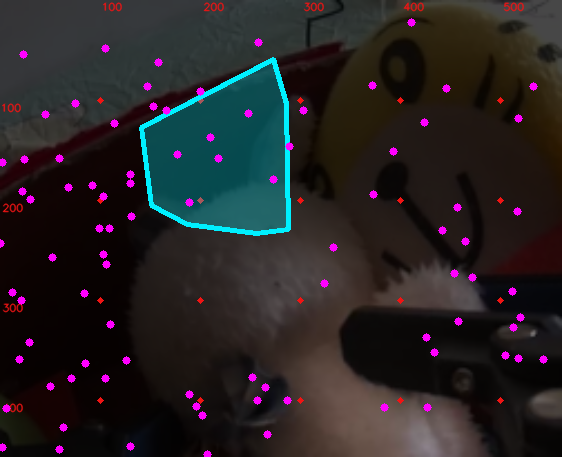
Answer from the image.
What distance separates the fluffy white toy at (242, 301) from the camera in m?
0.110 metres
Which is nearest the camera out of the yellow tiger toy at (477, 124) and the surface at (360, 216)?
The yellow tiger toy at (477, 124)
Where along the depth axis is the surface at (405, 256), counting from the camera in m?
0.138 metres
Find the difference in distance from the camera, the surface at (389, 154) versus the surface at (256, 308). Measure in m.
0.026 metres
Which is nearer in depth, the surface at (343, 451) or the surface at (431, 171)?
The surface at (343, 451)
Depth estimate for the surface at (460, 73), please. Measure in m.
0.118 metres
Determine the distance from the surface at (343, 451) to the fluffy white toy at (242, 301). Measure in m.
0.041 metres
